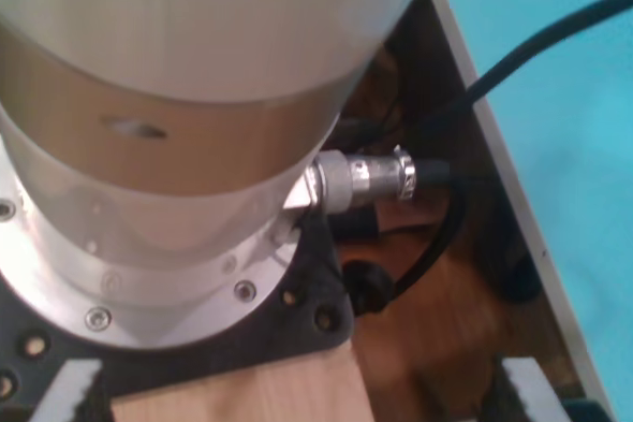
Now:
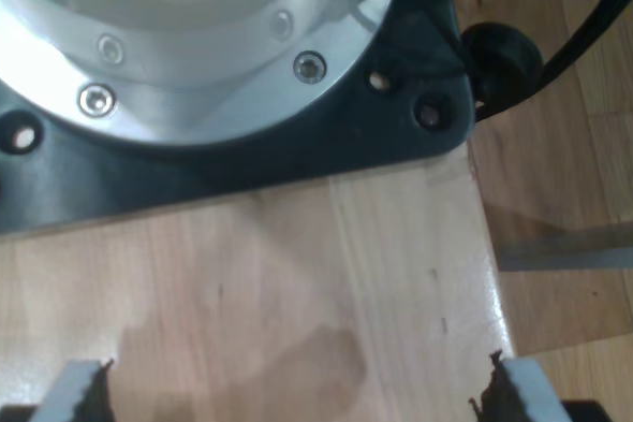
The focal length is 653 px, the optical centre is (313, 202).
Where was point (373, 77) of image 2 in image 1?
[286, 295]
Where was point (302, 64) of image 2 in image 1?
[239, 290]
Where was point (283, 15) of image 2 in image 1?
[230, 259]
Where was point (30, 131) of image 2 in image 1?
[41, 342]
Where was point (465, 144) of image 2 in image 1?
[349, 340]
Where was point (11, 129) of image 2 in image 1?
[27, 341]
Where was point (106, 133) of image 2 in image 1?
[102, 342]
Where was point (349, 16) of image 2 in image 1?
[270, 257]
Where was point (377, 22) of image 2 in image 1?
[287, 261]
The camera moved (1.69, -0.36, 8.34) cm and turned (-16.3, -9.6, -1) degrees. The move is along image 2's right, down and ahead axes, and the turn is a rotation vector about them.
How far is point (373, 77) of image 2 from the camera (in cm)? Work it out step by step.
In image 1: (286, 295)
Lens distortion: small
Corrected for the turn = (286, 295) rotated by (16.3, 9.6, 1) degrees = (397, 108)
Disparity in y = 108 − 77 = 31 px
Pixels from centre = 108 − 202 = -94 px
Depth = (focal length × move down − pixels from centre × move ahead) / disparity = (653 × (-0.36) − (-94) × 8.34) / 31 = (-235.08 − (-783.96)) / 31 = 548.88 / 31 = 17.7 cm
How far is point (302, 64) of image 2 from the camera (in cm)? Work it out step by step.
In image 1: (239, 290)
Lens distortion: small
Corrected for the turn = (239, 290) rotated by (16.3, 9.6, 1) degrees = (350, 102)
Disparity in x = 350 − 302 = 48 px
Pixels from centre = 350 − 313 = 37 px
Depth = (focal length × move right − pixels from centre × move ahead) / disparity = (653 × 1.69 − 37 × 8.34) / 48 = (1103.57 − 308.58) / 48 = 794.99 / 48 = 16.6 cm
